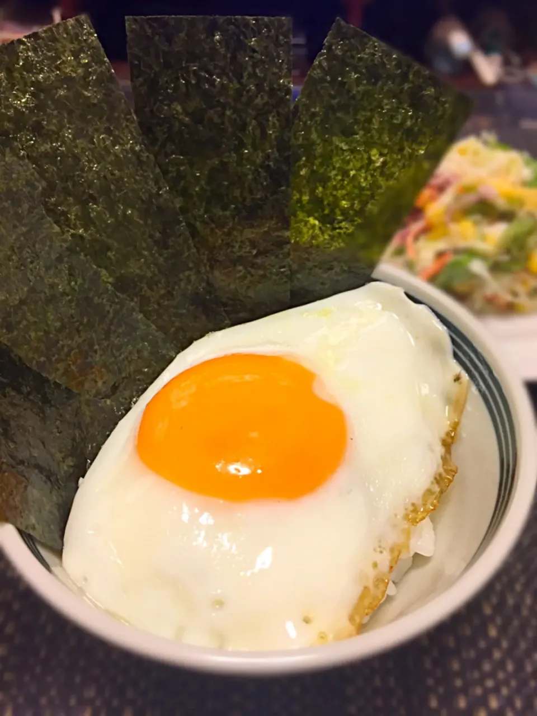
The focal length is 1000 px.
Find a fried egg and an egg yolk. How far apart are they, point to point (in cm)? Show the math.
Fried egg: pixel (271, 475), depth ≈ 22.7 cm
Egg yolk: pixel (244, 429), depth ≈ 23.2 cm
Gap in the image plane ≈ 1.2 cm
Depth gap = 23.2 - 22.7 = 0.5 cm
Straight-line distance = sqrt(gap in the image plane^2 + depth gap^2) = sqrt(1.2^2 + 0.5^2) = 1.3 cm
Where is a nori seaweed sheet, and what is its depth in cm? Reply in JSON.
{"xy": [224, 143], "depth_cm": 24.8}
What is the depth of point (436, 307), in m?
0.260
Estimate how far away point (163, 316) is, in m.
0.257
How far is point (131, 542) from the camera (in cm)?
22.1
